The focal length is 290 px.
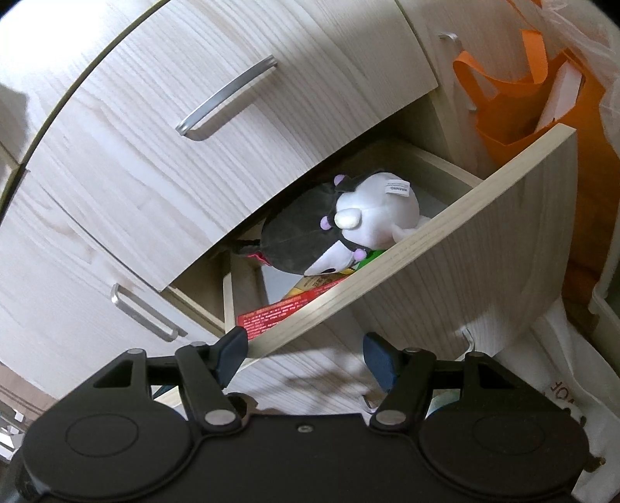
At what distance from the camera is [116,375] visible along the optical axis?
7.0cm

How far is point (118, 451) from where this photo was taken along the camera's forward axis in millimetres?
37

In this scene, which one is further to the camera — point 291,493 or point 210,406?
point 210,406

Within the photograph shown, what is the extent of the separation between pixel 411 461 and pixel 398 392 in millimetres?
24

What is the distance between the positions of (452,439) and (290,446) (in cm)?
3.3

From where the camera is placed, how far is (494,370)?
0.070m

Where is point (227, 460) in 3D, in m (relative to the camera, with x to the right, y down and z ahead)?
(-0.015, 0.036, 0.042)

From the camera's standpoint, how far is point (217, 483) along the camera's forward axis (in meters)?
0.036

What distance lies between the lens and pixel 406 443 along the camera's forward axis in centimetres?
4.6

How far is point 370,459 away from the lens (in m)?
0.043

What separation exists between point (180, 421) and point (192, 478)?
1.7 cm

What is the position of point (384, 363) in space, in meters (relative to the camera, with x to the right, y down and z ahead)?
(0.028, 0.035, 0.096)

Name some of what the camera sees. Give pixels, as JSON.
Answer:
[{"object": "pale wood-grain cabinet", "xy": [128, 128]}, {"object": "clear plastic bag", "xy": [589, 39]}, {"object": "silver bar handle", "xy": [223, 94]}, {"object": "orange bag", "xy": [543, 97]}, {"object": "white bag", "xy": [558, 383]}]

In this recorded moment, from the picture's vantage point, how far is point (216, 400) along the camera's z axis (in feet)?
0.198

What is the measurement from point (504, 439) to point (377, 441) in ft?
0.099

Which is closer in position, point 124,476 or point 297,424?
point 124,476

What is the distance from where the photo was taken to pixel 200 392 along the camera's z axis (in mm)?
63
